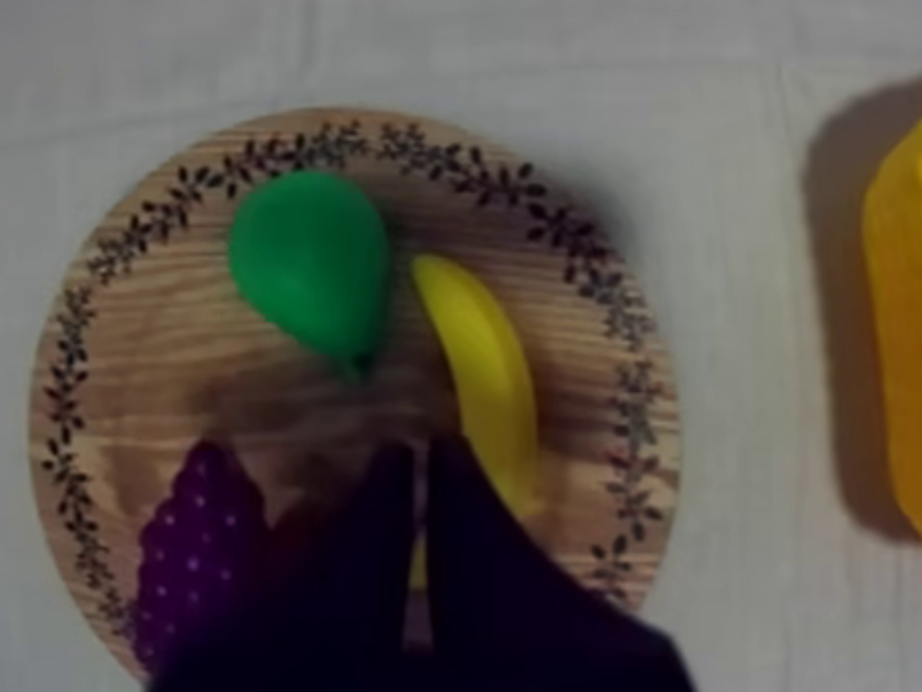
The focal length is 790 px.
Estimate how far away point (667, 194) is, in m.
0.34
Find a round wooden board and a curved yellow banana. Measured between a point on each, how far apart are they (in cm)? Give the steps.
Round wooden board: at (143, 389), depth ≈ 34.4 cm
Curved yellow banana: at (486, 379), depth ≈ 30.1 cm
Gap across the image ≈ 15.6 cm
Depth gap = 34.4 - 30.1 = 4.3 cm
Distance = √(gap across the image² + depth gap²) = √(15.6² + 4.3²) = 16.2 cm
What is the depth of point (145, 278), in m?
0.34
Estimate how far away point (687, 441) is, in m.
0.33
